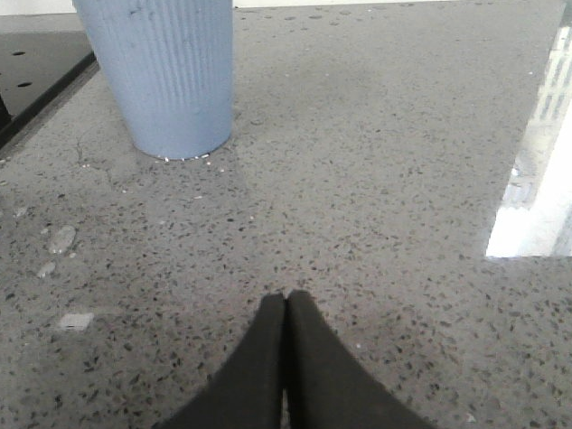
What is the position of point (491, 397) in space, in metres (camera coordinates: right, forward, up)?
(0.061, 0.132, -0.054)

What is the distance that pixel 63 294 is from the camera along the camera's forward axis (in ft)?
0.557

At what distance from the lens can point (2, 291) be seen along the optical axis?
0.172 m

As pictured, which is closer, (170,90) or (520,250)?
(520,250)

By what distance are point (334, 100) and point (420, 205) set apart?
122 mm

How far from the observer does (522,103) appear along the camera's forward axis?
286 millimetres

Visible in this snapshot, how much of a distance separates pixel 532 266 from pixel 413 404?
0.263ft

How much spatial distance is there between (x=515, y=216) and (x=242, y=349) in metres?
0.159

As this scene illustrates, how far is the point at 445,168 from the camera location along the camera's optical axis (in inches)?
9.02

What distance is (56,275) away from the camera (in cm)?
17.8

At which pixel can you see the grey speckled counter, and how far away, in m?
(403,179), 0.223 m

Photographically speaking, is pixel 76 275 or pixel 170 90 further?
pixel 170 90

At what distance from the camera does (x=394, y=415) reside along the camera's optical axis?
6.4cm

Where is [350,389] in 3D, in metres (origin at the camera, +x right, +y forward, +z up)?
(0.010, 0.072, -0.028)

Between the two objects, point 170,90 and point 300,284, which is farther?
point 170,90

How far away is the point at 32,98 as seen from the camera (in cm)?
30.4

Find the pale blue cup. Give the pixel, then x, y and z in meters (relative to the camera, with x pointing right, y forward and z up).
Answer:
[169,74], at (-0.054, 0.207, 0.066)

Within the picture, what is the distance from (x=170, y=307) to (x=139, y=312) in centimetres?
1.1

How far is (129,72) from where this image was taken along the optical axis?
0.206 metres
